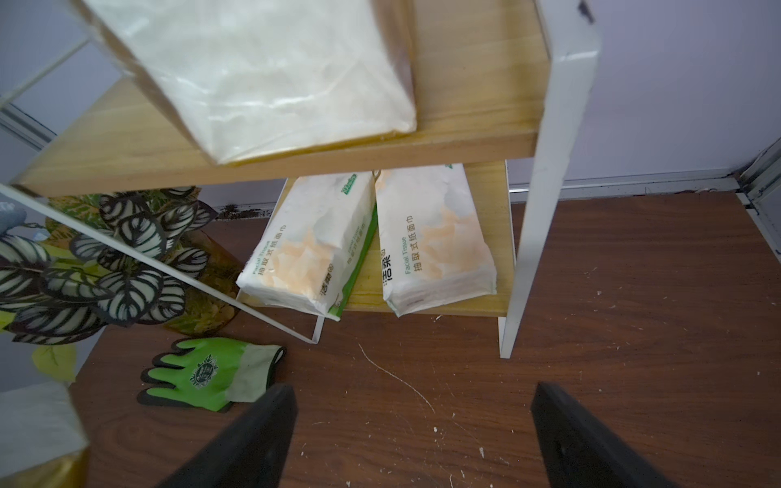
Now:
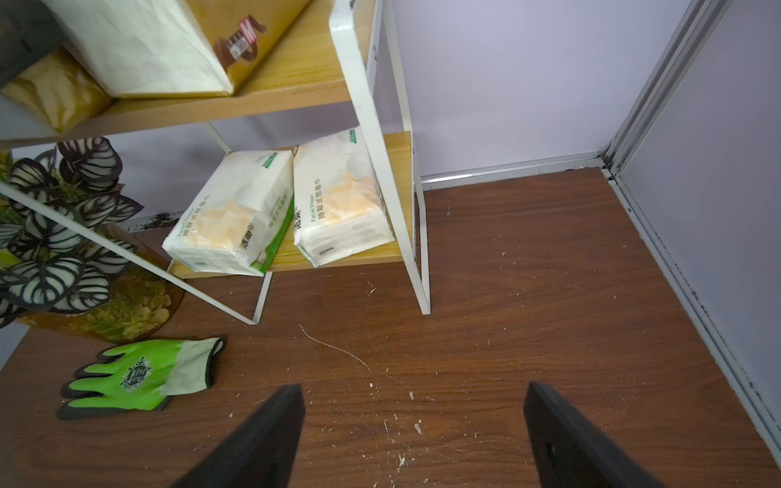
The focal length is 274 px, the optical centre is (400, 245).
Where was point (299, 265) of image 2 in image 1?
[378, 308]
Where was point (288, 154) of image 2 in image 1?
[368, 175]
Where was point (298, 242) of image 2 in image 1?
[387, 295]
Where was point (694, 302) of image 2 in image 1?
out of view
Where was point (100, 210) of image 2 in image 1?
[179, 219]
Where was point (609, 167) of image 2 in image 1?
[746, 191]
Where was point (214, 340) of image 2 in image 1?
[275, 349]
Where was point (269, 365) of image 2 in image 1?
[327, 384]
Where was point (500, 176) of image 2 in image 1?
[596, 193]
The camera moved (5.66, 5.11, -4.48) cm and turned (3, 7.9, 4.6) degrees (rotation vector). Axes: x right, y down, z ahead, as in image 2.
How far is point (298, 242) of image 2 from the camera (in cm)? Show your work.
Match in image 1: (387, 295)
Lens distortion: small
Without the rotation = (387, 295) rotated by (-3, -7.9, -4.6) degrees = (353, 313)
Parallax in y = 313 - 242 = 71 px
Pixels from centre = 313 - 245 = 68 px
Depth = (focal length · move down - pixels from centre · move ahead) / parallax = (274 · 5.11 - 68 · (-4.48)) / 71 = (1400.14 - (-304.64)) / 71 = 1704.78 / 71 = 24.0 cm
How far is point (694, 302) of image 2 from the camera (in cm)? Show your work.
Match in image 1: out of view, so can't triangulate
Depth ≈ 41.4 cm
